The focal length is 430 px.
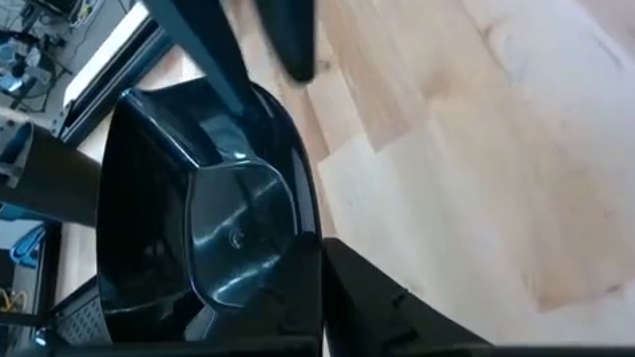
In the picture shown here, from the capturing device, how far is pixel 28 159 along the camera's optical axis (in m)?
0.43

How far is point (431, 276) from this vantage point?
23.7cm

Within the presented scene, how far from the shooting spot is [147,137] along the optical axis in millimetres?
145

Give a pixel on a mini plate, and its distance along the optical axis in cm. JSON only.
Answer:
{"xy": [205, 223], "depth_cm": 14.4}

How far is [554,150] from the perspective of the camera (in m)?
0.22

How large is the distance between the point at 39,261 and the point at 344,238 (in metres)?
0.45

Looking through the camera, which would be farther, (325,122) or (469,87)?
(325,122)

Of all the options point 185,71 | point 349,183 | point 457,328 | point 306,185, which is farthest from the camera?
point 185,71

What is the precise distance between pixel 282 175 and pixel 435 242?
138 millimetres

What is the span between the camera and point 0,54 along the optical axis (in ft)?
11.28

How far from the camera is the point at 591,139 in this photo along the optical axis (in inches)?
8.34

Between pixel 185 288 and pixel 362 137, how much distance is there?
0.18 m

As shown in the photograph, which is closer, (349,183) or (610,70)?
(610,70)

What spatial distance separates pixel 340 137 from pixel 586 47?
0.15 metres

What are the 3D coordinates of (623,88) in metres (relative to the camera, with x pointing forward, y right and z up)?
(0.211, 0.142, 0.042)

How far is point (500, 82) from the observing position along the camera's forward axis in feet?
0.82

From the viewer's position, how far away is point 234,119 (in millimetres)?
133

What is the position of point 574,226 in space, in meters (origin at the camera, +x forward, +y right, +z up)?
(0.204, 0.116, -0.022)
